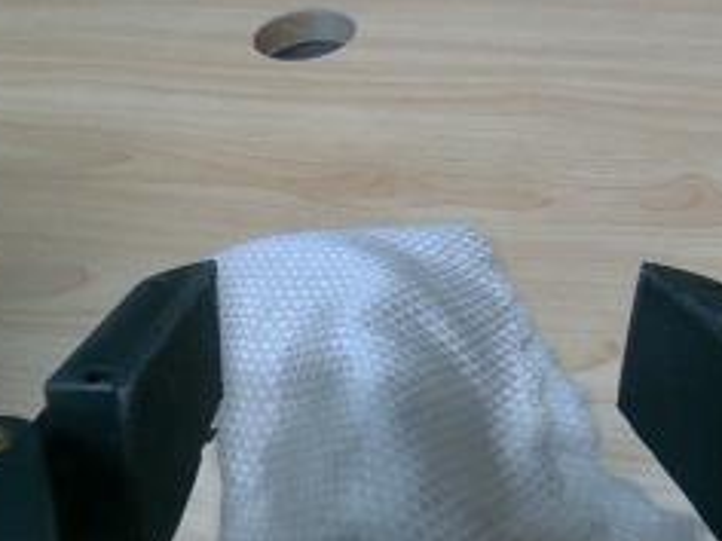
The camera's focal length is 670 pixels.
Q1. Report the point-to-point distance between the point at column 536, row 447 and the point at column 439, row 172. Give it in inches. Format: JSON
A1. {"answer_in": 4.5}

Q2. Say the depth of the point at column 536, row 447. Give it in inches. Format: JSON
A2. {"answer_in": 5.9}

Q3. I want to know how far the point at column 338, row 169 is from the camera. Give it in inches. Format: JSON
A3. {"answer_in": 9.6}

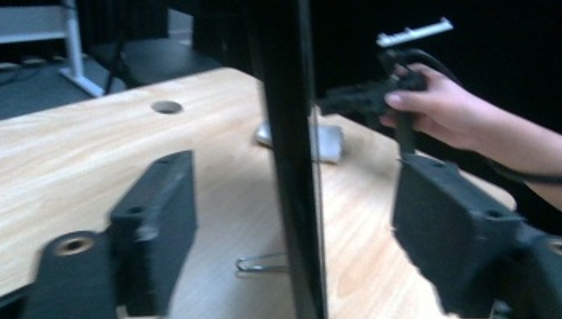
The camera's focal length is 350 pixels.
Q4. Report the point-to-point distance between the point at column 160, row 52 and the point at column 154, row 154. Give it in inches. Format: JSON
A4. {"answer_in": 34.6}

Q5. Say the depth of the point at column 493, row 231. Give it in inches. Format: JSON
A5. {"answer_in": 2.7}

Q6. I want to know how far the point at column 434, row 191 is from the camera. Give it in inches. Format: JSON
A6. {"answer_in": 3.3}

